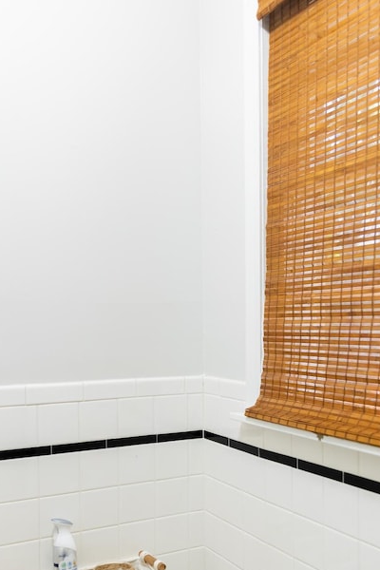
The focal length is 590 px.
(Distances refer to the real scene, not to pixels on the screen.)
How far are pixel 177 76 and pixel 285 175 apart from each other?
1.86ft

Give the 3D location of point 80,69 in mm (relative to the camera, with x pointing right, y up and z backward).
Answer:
(-291, 567, -1648)

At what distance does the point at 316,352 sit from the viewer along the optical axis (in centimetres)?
128

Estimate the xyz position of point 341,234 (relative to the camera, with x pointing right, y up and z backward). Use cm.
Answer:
(31, 10, -123)

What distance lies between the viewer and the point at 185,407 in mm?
1717

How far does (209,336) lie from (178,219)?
0.36 m

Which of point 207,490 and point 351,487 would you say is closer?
point 351,487

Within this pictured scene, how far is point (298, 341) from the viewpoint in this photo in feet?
4.40

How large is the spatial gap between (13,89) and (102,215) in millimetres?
372

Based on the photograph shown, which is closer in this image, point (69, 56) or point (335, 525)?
point (335, 525)

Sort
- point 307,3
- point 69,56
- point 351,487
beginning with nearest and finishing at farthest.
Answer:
1. point 351,487
2. point 307,3
3. point 69,56

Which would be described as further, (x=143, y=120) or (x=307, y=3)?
(x=143, y=120)

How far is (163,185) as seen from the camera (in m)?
1.75

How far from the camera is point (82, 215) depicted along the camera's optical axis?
5.30ft

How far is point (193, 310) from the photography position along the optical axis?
5.77 feet

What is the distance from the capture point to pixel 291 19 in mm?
1433

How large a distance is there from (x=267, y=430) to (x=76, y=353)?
0.55m

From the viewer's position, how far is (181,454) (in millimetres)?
1698

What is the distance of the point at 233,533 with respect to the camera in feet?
5.14

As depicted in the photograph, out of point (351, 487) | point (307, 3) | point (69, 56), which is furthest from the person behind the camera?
point (69, 56)

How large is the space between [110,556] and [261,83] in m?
1.31

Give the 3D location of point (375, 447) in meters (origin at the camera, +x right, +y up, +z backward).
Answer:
(0.35, -0.30, -1.06)

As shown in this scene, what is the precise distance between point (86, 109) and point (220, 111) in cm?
37
